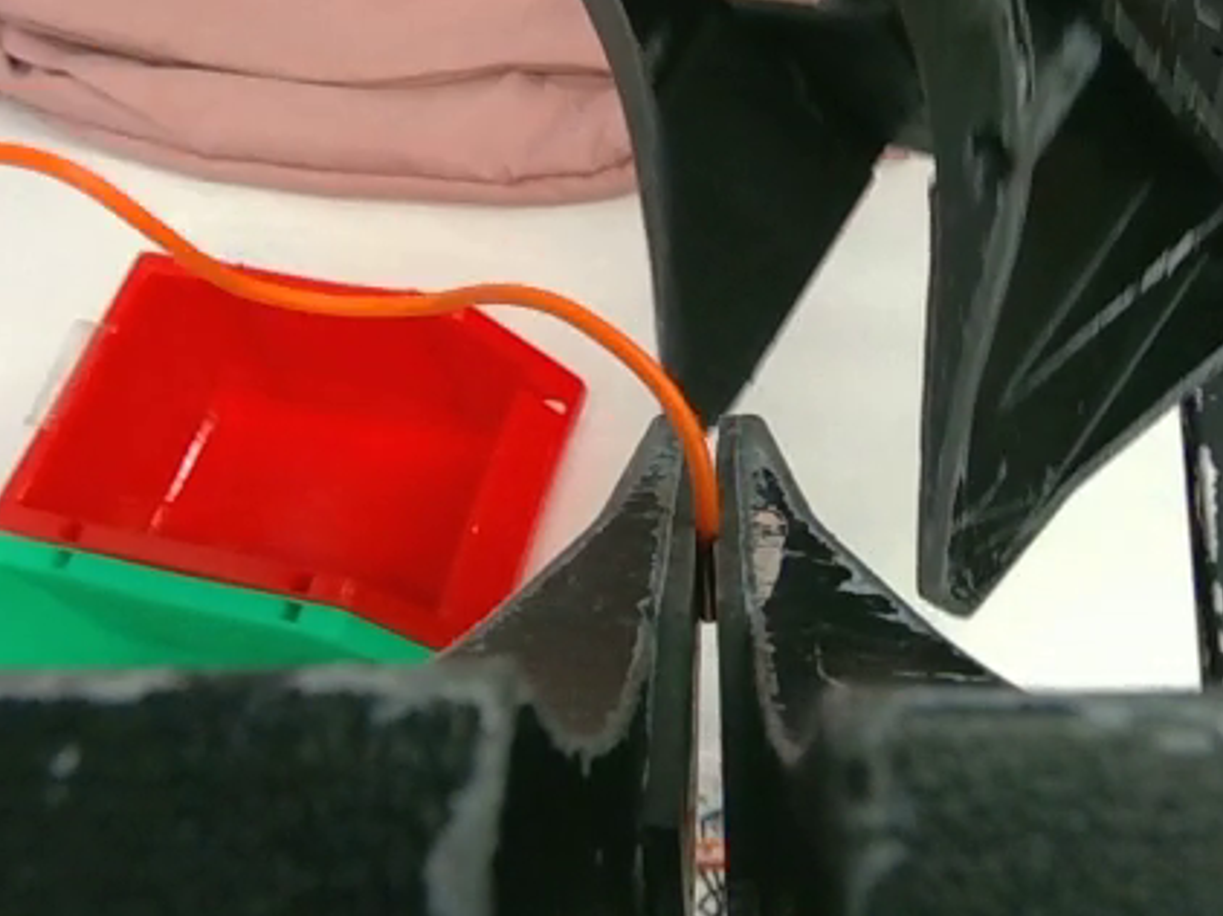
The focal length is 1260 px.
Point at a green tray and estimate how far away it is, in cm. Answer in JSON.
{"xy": [53, 607], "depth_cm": 45.7}
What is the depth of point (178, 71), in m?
0.621
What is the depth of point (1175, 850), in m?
0.031
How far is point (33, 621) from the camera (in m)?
0.450
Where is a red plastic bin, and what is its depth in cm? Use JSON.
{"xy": [311, 456], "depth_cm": 52.6}
